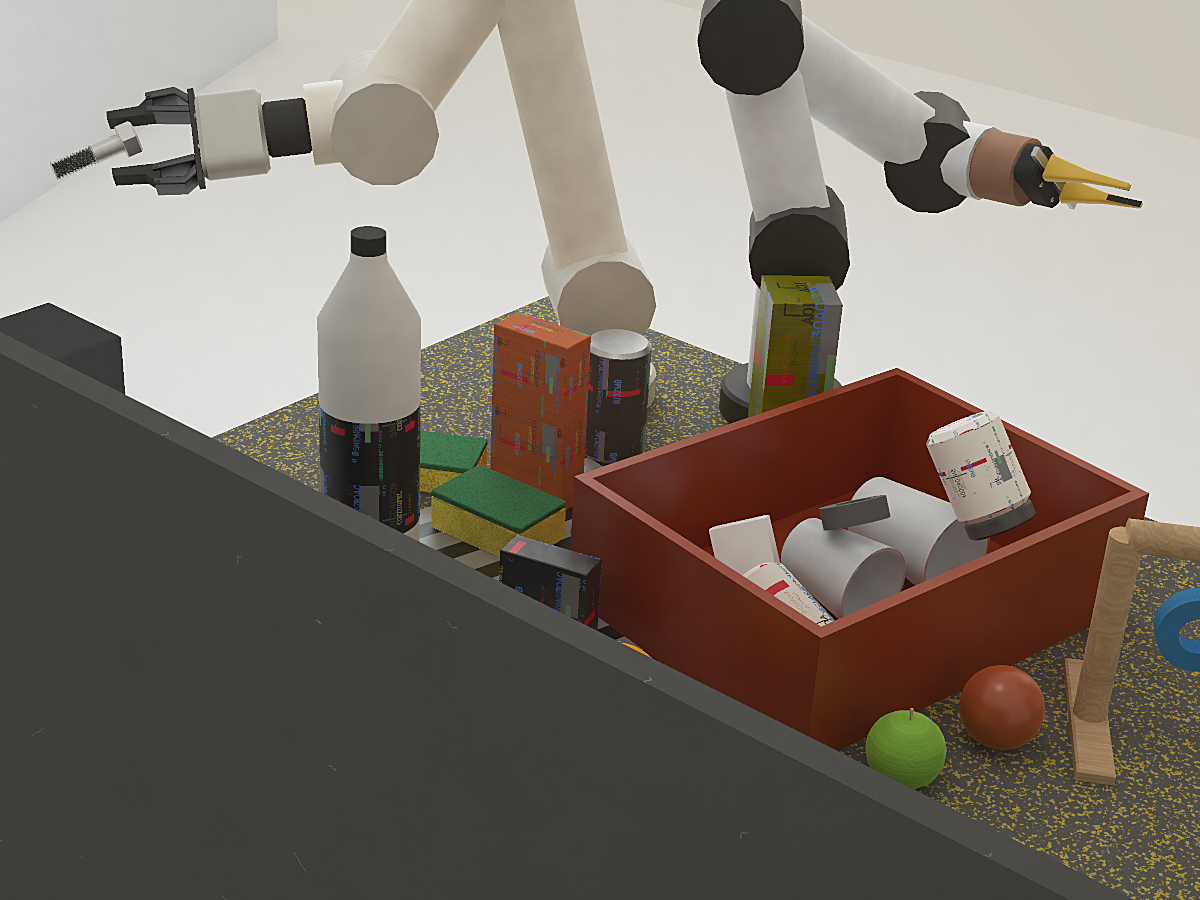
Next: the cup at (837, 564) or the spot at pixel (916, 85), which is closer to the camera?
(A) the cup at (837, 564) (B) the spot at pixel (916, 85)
A
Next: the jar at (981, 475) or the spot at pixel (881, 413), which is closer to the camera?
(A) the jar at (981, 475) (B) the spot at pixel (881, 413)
A
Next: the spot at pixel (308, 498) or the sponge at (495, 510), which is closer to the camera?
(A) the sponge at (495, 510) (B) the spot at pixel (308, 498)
B
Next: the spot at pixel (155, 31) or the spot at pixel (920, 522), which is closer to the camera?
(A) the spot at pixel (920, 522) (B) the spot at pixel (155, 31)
A
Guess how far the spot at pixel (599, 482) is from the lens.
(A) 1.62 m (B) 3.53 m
A
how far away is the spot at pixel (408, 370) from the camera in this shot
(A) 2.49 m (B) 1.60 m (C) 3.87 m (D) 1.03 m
B
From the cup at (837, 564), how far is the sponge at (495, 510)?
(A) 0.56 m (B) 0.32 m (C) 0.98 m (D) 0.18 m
B
